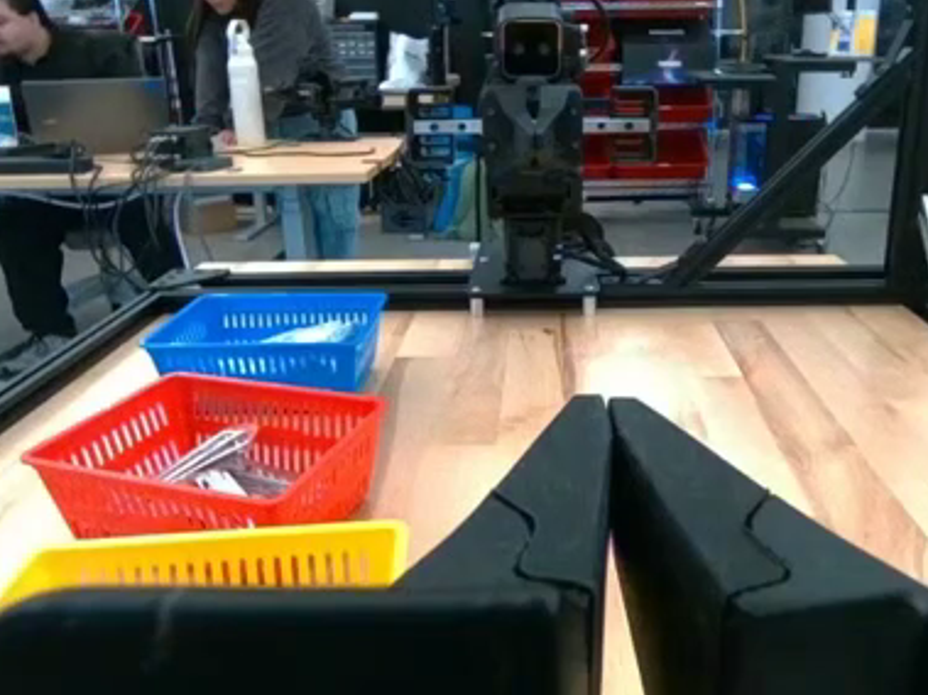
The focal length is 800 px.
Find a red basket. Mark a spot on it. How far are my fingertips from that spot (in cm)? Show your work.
Where the fingertips would meet: at (611, 441), depth ≈ 11.0 cm
Red basket: at (299, 419), depth ≈ 46.6 cm
Ahead = object depth − fingertip depth = 46.6 − 11.0 = 35.6 cm
Right of the fingertips ≈ -15.0 cm
Down from the fingertips ≈ 5.0 cm
Straight-line distance = √(ahead² + right² + down²) = √(35.6² + (-15.0)² + 5.0²) = 39.0 cm
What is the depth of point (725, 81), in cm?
379.1
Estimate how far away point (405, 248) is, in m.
3.182
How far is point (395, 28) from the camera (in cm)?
401.0
